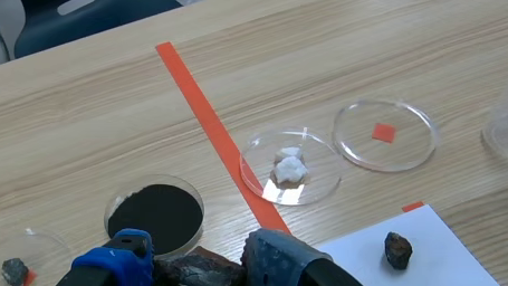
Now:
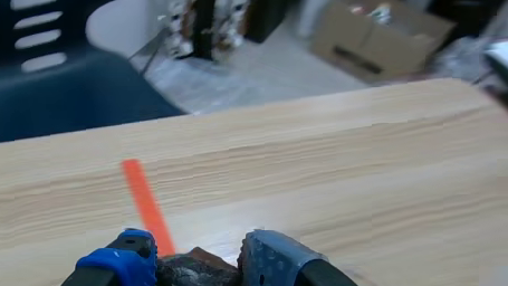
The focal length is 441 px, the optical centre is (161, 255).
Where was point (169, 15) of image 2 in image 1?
out of view
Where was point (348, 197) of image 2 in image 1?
[379, 40]
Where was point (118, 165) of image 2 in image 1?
[153, 49]
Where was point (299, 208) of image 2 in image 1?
[329, 57]
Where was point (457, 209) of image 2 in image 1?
[500, 31]
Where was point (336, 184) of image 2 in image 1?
[366, 31]
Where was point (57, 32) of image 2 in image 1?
out of view
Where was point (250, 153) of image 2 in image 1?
[277, 18]
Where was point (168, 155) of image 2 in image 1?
[198, 33]
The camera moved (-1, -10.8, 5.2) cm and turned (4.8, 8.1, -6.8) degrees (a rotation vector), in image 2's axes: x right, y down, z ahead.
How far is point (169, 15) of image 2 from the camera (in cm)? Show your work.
In image 1: out of view, so can't triangulate
Estimated depth ≈ 177.9 cm
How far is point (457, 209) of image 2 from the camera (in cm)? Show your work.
In image 1: (500, 31)
Lens distortion: small
With the camera's turn undone = (500, 31) rotated by (-4.8, -8.1, 6.8) degrees = (420, 126)
Disparity in y = 126 - 209 = -83 px
Pixels from centre = 126 - 255 = -129 px
Depth = (focal length * move down - pixels from centre * move ahead) / disparity = (441 * (-10.8) - (-129) * 5.2) / (-83) = (-4762.8 - (-670.8)) / (-83) = -4092 / (-83) = 49.3 cm
